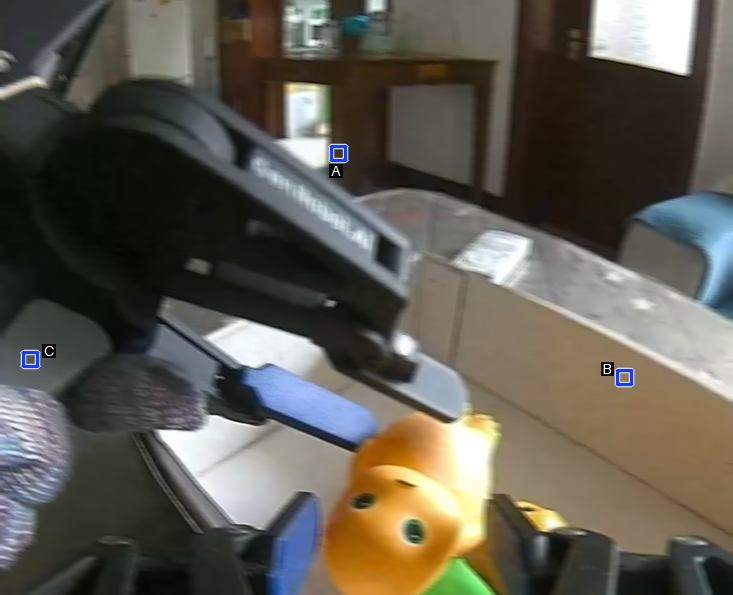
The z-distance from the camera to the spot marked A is 3.276 m.
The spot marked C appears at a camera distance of 0.119 m.
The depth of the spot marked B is 0.250 m.
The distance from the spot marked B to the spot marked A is 3.174 m.
